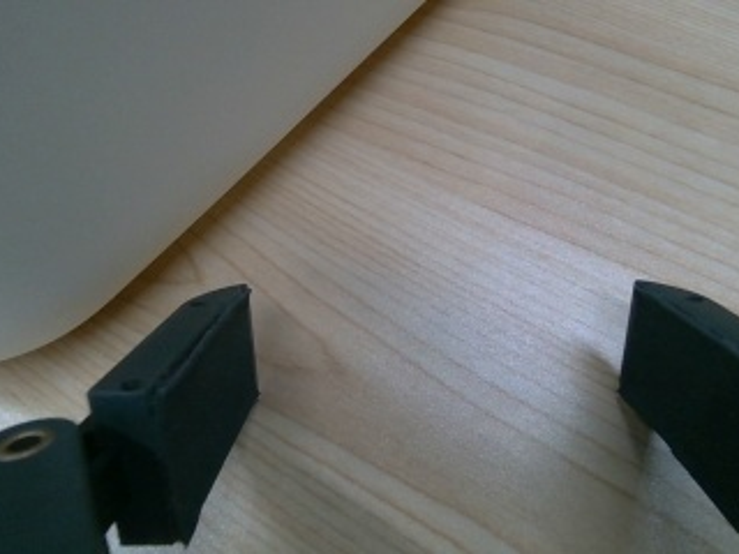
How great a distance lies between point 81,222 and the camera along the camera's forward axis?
10.7 centimetres

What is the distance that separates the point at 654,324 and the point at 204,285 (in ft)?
0.35

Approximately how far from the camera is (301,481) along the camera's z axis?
11.0 centimetres

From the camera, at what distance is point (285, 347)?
0.409 feet

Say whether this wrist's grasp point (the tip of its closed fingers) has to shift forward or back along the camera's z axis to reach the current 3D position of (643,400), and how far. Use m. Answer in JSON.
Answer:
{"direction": "back", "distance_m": 0.021}

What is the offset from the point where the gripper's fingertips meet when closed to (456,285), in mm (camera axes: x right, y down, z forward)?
(7, -4, 16)

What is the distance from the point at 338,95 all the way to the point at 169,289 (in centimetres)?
7.8

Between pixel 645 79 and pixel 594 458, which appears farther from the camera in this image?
pixel 645 79

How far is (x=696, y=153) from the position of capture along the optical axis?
13.6 cm

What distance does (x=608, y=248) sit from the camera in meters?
0.13

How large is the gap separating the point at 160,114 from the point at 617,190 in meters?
0.11

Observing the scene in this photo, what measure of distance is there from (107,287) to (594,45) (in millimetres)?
160

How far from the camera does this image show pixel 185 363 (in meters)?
0.07

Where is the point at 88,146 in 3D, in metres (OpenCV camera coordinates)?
(-0.054, -0.025, 0.100)

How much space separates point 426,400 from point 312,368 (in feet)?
0.09

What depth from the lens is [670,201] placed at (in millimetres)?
129

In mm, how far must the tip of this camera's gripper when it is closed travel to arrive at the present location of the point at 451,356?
16

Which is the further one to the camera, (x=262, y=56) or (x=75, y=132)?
(x=262, y=56)

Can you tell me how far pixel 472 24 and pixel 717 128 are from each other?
83 millimetres

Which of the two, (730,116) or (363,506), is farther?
(730,116)

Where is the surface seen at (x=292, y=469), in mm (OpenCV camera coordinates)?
(-17, 42, 111)

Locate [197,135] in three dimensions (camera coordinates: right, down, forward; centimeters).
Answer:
(-4.0, -3.3, 11.9)

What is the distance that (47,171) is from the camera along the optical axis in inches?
3.79

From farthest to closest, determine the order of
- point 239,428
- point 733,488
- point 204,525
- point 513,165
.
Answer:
1. point 513,165
2. point 204,525
3. point 239,428
4. point 733,488

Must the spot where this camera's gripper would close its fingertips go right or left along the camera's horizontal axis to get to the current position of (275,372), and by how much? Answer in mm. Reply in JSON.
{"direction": "left", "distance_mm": 38}

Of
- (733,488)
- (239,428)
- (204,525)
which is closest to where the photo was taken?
(733,488)

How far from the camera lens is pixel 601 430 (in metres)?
0.11
